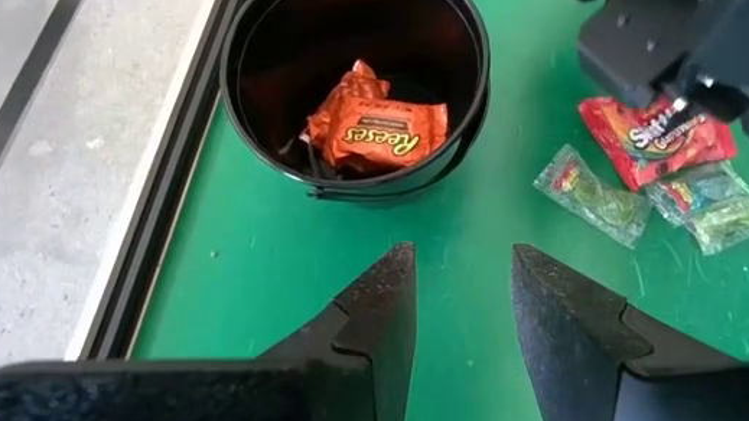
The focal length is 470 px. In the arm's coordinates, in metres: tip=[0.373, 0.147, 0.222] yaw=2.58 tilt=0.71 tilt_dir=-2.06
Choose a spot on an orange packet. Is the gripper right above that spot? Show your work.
Orange packet: pixel (387, 133)
Where the gripper would land: (459, 326)
Gap right in the image ≈ -0.044 m
Gap up in the image ≈ 0.121 m
Image right, in the arm's axes = (cos(yaw), sin(yaw)) = (cos(2.58), sin(2.58)) = (-0.846, 0.533)
Image up, in the arm's axes = (-sin(yaw), cos(yaw)) = (-0.533, -0.846)
Move = gap right · image right + gap up · image up = -0.044 · (-0.846, 0.533) + 0.121 · (-0.533, -0.846) = (-0.027, -0.126) m
Target = tip + move = (0.373, 0.147) + (-0.027, -0.126) = (0.346, 0.021) m
Distance to move = √((-0.027)² + (-0.126)²) = 0.129 m
Lined up (within 0.02 m)? 0.129 ≥ 0.02, so no
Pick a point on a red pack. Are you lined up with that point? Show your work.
Red pack: pixel (651, 153)
Where the gripper would land: (459, 326)
Gap right in the image ≈ 0.140 m
Gap up in the image ≈ 0.115 m
Image right, in the arm's axes = (cos(yaw), sin(yaw)) = (cos(2.58), sin(2.58)) = (-0.846, 0.533)
Image up, in the arm's axes = (-sin(yaw), cos(yaw)) = (-0.533, -0.846)
Move = gap right · image right + gap up · image up = 0.140 · (-0.846, 0.533) + 0.115 · (-0.533, -0.846) = (-0.180, -0.023) m
Target = tip + move = (0.373, 0.147) + (-0.180, -0.023) = (0.193, 0.124) m
Distance to move = √((-0.180)² + (-0.023)²) = 0.181 m
Lined up (within 0.02 m)? 0.181 ≥ 0.02, so no
